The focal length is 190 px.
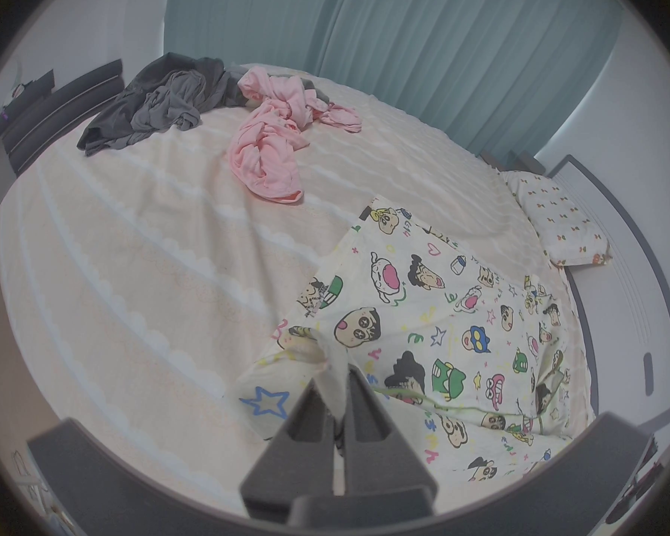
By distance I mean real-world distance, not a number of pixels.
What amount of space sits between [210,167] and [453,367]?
0.396 meters

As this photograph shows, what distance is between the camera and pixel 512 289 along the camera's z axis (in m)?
0.281

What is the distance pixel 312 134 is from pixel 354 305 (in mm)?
364

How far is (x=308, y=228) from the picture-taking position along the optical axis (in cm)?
22.1

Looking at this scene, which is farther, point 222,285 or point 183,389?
point 222,285

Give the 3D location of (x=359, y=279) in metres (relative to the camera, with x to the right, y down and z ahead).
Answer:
(0.025, 0.012, 0.199)

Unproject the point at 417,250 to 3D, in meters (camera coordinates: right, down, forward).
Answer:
(0.112, -0.024, 0.250)

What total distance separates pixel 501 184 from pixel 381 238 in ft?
3.266

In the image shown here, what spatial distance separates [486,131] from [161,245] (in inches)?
70.82

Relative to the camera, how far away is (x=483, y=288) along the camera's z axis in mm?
259

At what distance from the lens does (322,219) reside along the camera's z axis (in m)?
0.233

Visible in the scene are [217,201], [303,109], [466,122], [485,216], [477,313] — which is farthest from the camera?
[466,122]

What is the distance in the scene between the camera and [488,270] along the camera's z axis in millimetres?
280

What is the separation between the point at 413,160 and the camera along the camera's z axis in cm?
44.3

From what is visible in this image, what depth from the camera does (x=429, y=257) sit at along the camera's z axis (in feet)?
0.824

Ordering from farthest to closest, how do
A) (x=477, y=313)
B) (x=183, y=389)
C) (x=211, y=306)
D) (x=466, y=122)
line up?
(x=466, y=122)
(x=477, y=313)
(x=211, y=306)
(x=183, y=389)

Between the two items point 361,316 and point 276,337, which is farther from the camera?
point 361,316

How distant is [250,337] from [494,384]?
0.291 meters

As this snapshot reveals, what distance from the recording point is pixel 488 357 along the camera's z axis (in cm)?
20.2

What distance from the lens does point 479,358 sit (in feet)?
0.645

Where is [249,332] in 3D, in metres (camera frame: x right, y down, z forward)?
(-0.070, 0.053, 0.148)

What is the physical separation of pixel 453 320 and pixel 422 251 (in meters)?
0.100

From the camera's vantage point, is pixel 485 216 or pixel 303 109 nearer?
pixel 303 109
